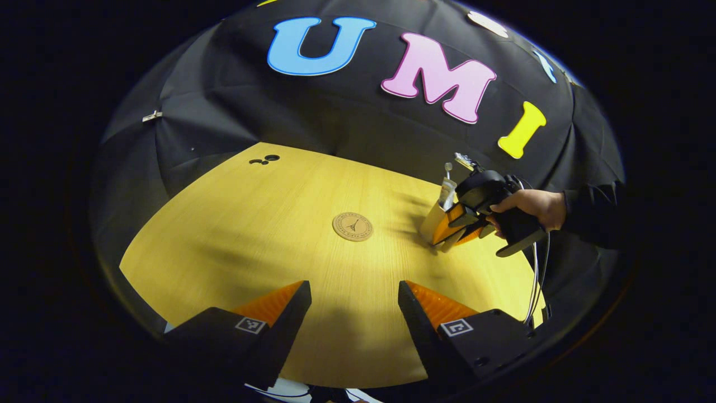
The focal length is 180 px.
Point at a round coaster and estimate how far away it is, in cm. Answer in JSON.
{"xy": [352, 226], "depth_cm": 37.7}
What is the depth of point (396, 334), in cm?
20.0
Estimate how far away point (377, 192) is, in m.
0.52
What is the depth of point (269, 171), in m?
0.47
